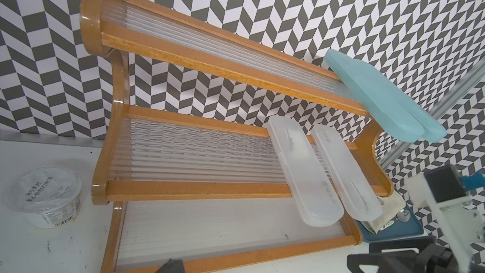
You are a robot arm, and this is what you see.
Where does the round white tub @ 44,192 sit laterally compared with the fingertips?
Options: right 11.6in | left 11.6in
left 11.6in
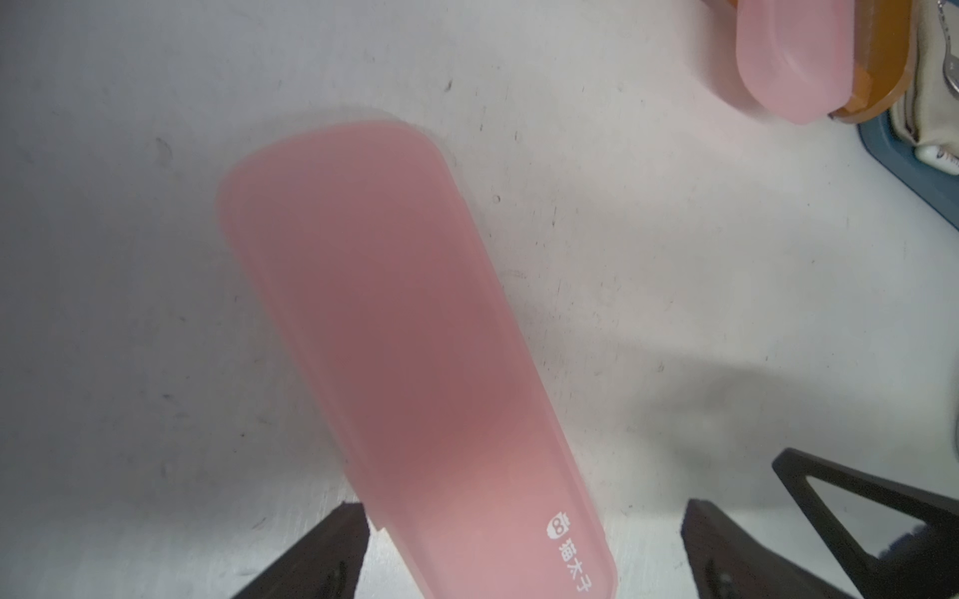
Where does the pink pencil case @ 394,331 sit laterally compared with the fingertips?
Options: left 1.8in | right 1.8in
left 1.8in
